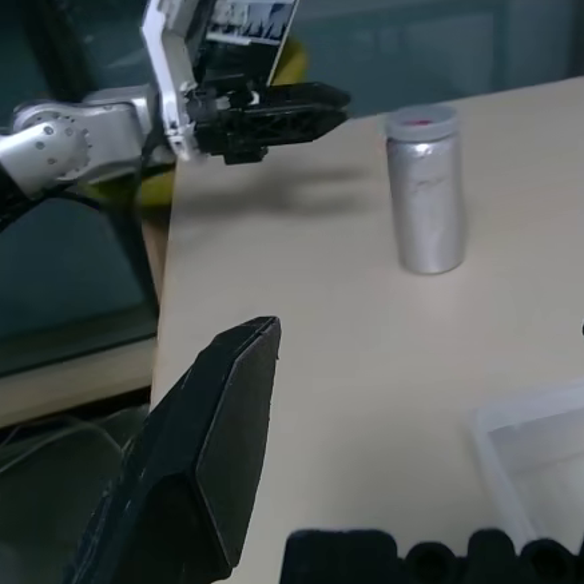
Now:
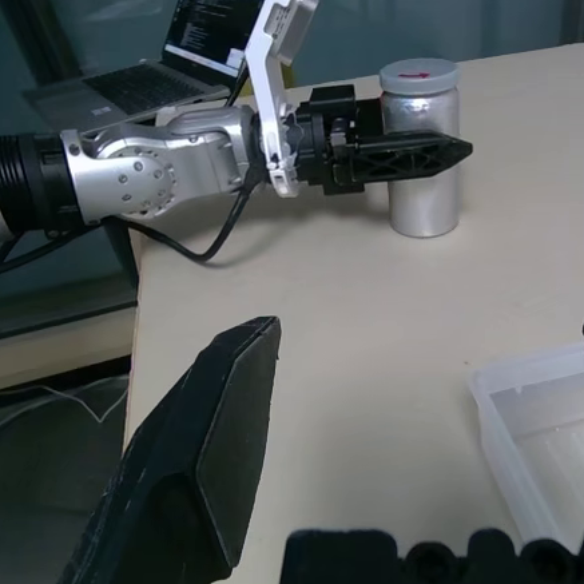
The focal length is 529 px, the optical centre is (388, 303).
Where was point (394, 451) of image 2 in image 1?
[398, 486]
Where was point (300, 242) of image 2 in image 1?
[311, 280]
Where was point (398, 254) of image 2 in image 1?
[405, 291]
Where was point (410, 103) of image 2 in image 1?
[413, 149]
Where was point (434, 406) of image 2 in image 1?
[438, 442]
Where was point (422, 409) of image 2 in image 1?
[426, 445]
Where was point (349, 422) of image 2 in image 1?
[355, 458]
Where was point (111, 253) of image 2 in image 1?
[133, 283]
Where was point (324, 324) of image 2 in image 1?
[332, 360]
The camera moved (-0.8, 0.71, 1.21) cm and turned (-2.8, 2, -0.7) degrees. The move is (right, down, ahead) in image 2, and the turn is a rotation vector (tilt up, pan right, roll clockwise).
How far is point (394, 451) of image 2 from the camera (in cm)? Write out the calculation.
Match in image 1: (398, 486)
Lens distortion: small
Without the rotation = (398, 486) rotated by (2.8, -2, 0.7) degrees = (377, 458)
Shift in x = 377 - 394 = -17 px
Pixels from centre = 377 - 388 = -11 px
Depth = (focal length * move right - pixels from centre * move ahead) / shift = (529 * (-0.8) - (-11) * 1.21) / (-17) = (-423.2 - (-13.31)) / (-17) = -409.89 / (-17) = 24.1 cm
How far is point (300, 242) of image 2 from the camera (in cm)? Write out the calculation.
Match in image 1: (311, 280)
Lens distortion: small
Without the rotation = (311, 280) rotated by (2.8, -2, 0.7) degrees = (292, 253)
Shift in y = 253 - 242 = 11 px
Pixels from centre = 253 - 303 = -50 px
Depth = (focal length * move down - pixels from centre * move ahead) / shift = (529 * 0.71 - (-50) * 1.21) / 11 = (375.59 - (-60.5)) / 11 = 436.09 / 11 = 39.6 cm
